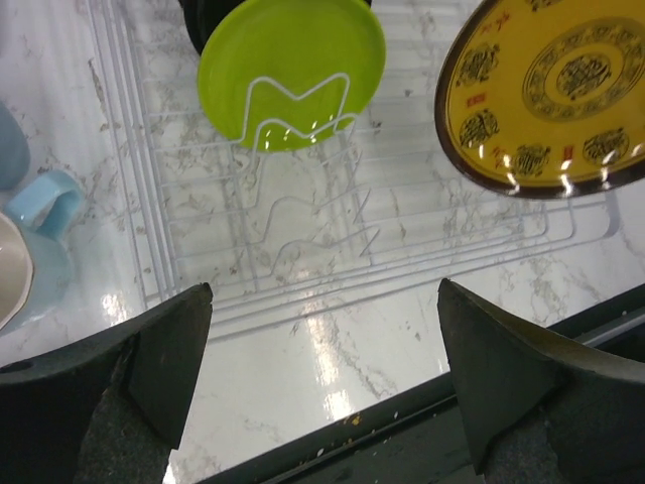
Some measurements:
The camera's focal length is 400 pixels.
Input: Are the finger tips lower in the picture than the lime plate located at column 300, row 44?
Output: Yes.
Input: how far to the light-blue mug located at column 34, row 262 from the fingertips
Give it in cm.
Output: It's 17.2 centimetres.
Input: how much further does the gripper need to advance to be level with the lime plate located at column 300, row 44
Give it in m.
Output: 0.214 metres or so.
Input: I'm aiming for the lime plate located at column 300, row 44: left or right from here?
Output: Left, that's it.
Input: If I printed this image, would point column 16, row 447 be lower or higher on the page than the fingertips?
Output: In the image, point column 16, row 447 appears lower than the fingertips.
